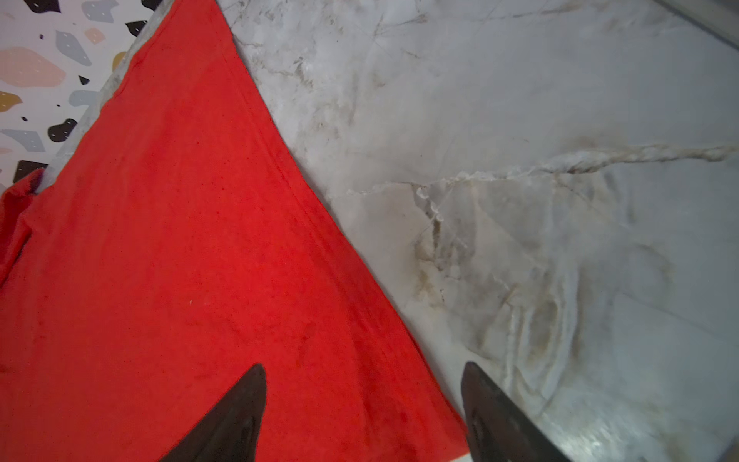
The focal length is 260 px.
What's the depth to the point at 425,160 (cm)? Just the number.

16.3

Which is farther out, the point at 75,161 or the point at 207,333?

point at 75,161

The point at 206,382 and the point at 661,178: which of them is farther from the lens?

point at 206,382

